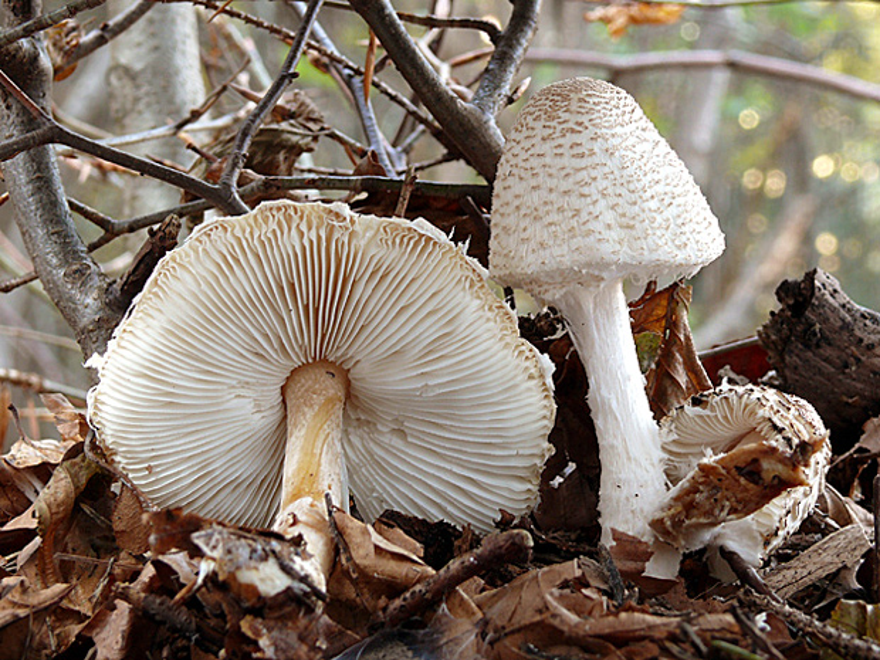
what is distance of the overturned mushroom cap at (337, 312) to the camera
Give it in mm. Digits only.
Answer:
231
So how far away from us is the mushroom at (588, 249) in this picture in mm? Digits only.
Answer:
214
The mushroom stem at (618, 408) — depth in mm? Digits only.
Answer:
233
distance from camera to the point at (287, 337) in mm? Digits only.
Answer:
233
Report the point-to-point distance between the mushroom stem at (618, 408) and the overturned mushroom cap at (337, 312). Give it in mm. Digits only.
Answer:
66
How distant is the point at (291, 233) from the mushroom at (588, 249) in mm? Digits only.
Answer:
61
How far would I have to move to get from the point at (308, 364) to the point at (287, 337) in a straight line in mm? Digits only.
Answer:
13
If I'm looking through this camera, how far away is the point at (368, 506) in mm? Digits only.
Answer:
269
